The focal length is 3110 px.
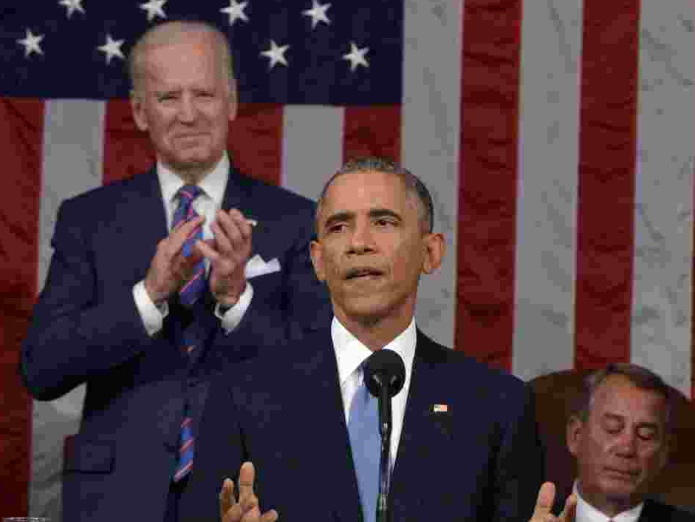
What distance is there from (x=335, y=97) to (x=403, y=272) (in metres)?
4.14

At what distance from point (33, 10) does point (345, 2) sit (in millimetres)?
1065

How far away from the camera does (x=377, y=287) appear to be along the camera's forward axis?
21.1 feet

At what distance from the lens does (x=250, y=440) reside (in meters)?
6.25

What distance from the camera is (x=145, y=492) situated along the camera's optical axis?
26.3 feet

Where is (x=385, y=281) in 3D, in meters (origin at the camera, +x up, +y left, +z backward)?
(-0.04, -0.08, -6.46)

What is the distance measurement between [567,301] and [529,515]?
4.25 m

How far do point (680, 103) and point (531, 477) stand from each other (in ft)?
14.1

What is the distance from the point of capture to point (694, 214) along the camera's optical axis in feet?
34.2

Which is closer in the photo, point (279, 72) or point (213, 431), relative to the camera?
point (213, 431)

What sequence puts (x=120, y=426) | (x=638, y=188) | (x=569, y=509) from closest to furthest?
1. (x=569, y=509)
2. (x=120, y=426)
3. (x=638, y=188)

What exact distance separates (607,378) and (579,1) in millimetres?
1598

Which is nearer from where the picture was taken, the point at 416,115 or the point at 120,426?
the point at 120,426

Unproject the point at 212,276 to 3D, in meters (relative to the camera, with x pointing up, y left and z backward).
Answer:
(-0.04, 0.35, -7.97)

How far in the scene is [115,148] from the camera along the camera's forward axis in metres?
10.7

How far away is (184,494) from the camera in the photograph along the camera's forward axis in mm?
6352

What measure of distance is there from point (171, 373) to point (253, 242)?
0.51 metres

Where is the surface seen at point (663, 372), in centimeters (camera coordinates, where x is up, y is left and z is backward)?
(-37, -105, -1037)

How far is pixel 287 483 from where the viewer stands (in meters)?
6.14

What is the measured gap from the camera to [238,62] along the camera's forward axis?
418 inches

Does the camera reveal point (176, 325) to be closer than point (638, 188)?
Yes

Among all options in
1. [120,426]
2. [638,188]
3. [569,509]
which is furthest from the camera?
[638,188]

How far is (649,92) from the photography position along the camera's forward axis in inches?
413
